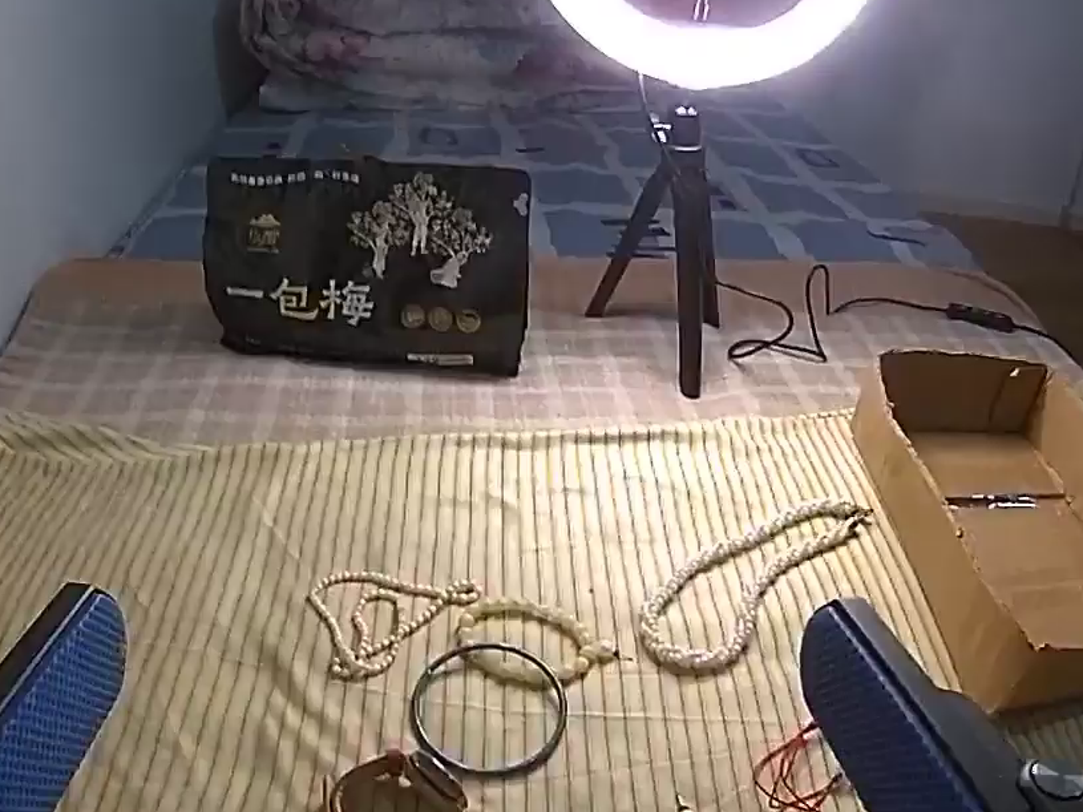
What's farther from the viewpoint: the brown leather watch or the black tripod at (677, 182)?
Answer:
the black tripod
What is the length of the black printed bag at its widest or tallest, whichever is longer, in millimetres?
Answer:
236 mm
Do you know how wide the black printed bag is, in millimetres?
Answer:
143 mm
